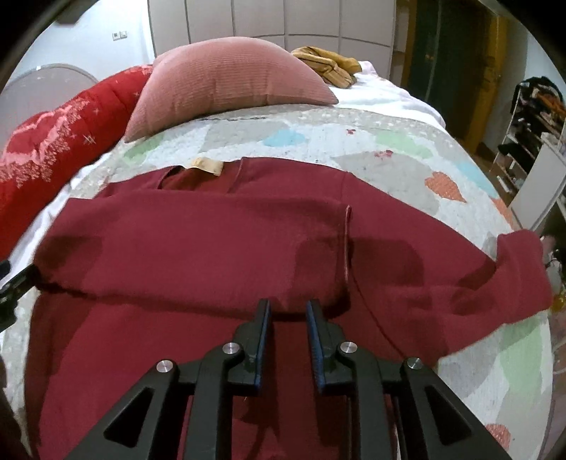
(1) Point to a quilt, then give the depth in centimetres. Format: JSON
Solution: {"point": [318, 142], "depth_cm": 26.3}
(2) Where in the image can you see the pink pillow? Format: JSON
Solution: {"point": [226, 81]}
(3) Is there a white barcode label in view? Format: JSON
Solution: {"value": false}
(4) Can you see the tan neck label? Format: JSON
Solution: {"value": true}
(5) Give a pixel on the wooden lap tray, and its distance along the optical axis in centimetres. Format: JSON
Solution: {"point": null, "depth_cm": null}
